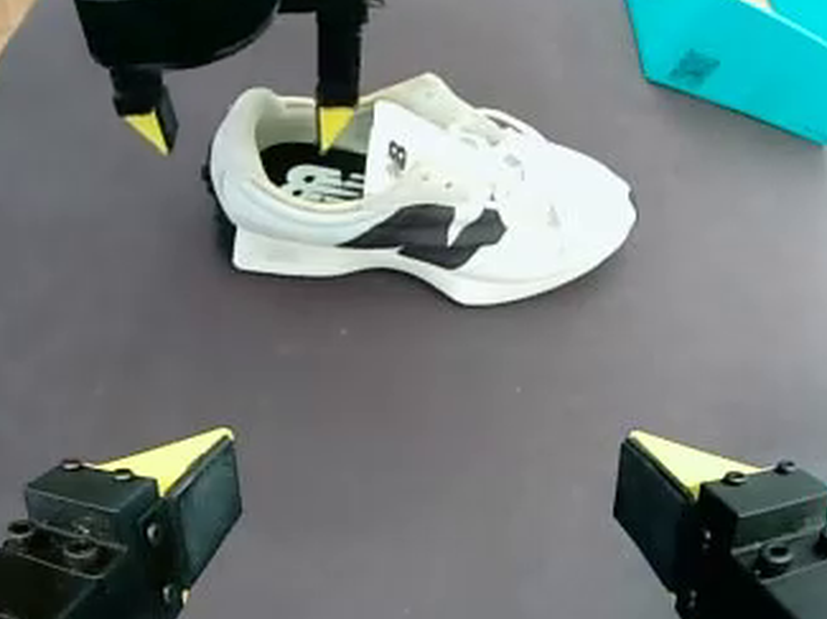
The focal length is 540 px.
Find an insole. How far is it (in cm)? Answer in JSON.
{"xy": [306, 174], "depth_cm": 33.4}
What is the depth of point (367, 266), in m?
0.354
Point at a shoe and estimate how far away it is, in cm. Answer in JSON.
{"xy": [441, 192], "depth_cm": 29.3}
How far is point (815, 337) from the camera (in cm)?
42.9
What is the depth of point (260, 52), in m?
0.419
